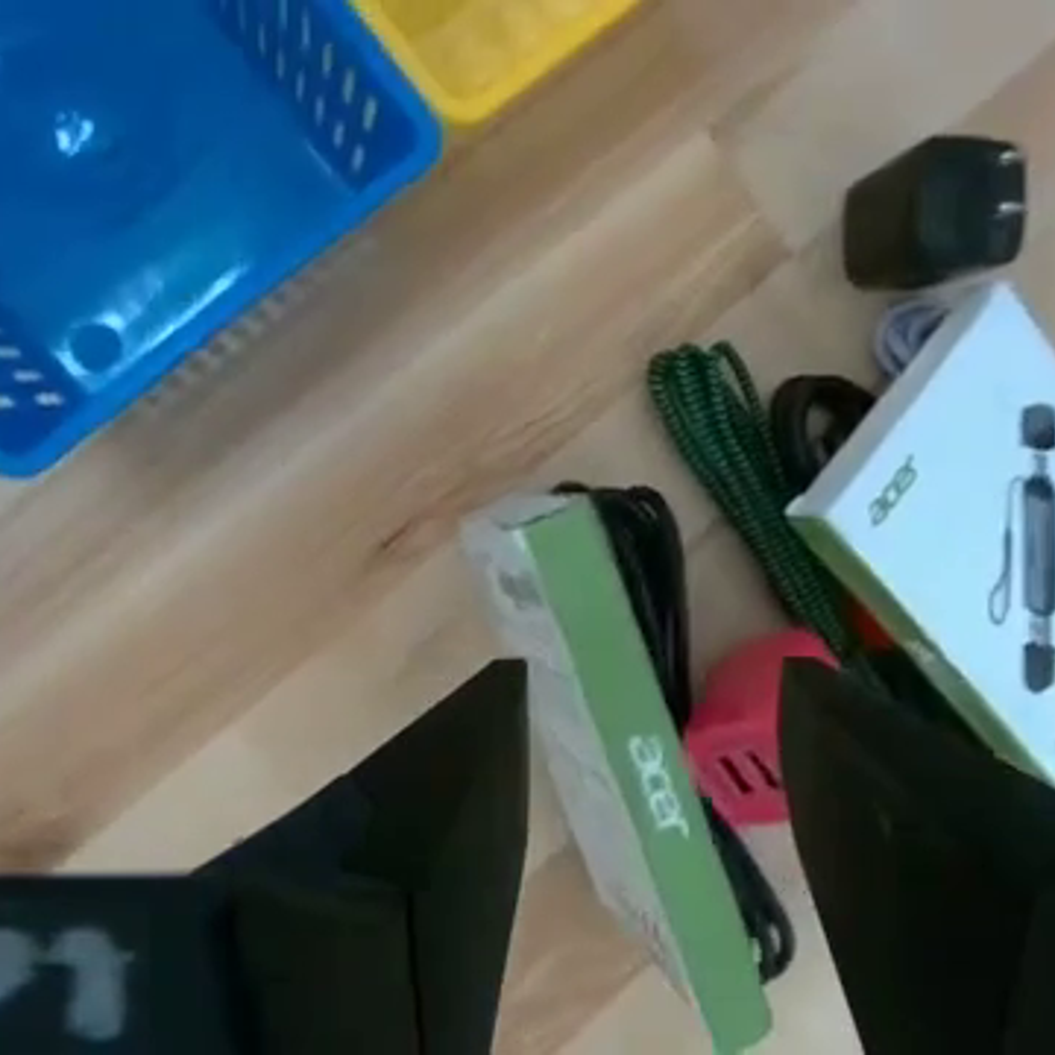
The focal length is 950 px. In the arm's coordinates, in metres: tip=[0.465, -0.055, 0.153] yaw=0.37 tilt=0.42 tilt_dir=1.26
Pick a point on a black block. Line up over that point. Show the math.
Black block: at (936, 215)
Going straight down, the gripper lands at: (514, 619)
Error right in the picture ~ 0.115 m
Error up in the picture ~ 0.098 m
Picture right, in the arm's axes = (cos(yaw), sin(yaw)) = (cos(0.37), sin(0.37)) = (0.932, 0.362)
Picture up, in the arm's axes = (-sin(yaw), cos(yaw)) = (-0.362, 0.932)
Move = error right * picture right + error up * picture up = 0.115 * (0.932, 0.362) + 0.098 * (-0.362, 0.932) = (0.072, 0.133) m
New position = tip + move = (0.465, -0.055) + (0.072, 0.133) = (0.537, 0.078) m
Length of the move = sqrt(0.072**2 + 0.133**2) = 0.151 m
Lined up to begin with (within 0.02 m)? 0.151 >= 0.02, so no
